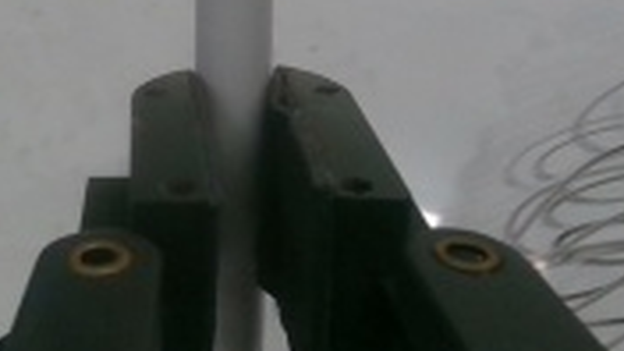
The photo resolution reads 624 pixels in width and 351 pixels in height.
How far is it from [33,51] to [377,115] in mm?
122

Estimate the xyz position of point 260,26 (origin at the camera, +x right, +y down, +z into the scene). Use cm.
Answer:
(-0.7, -1.9, 9.7)

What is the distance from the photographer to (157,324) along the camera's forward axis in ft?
0.212

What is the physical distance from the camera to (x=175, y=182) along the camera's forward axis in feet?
0.258

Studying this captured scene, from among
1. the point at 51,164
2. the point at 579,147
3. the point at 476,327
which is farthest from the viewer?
the point at 51,164

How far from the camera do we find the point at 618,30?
0.206 metres

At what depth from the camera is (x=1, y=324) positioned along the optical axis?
0.233 meters

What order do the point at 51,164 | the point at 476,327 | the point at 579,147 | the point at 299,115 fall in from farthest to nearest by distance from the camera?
the point at 51,164 → the point at 579,147 → the point at 299,115 → the point at 476,327

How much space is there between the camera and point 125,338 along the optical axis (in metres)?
0.061

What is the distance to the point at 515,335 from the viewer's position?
6.6 cm

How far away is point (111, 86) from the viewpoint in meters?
0.242

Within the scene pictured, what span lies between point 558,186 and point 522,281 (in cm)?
13.4

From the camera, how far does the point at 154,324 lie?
6.4cm

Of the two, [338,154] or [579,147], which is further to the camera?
[579,147]

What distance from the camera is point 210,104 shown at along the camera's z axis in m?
0.101

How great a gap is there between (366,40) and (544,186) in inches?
2.38

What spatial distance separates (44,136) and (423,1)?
127 millimetres

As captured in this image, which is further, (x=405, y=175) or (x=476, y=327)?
(x=405, y=175)

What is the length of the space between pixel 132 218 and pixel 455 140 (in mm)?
146

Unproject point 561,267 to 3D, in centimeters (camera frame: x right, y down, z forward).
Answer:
(5.7, 2.1, 19.6)

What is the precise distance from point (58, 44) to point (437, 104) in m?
0.128

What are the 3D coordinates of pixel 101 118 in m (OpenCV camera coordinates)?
(-0.068, -0.018, 0.240)

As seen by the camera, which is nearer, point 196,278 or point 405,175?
point 196,278
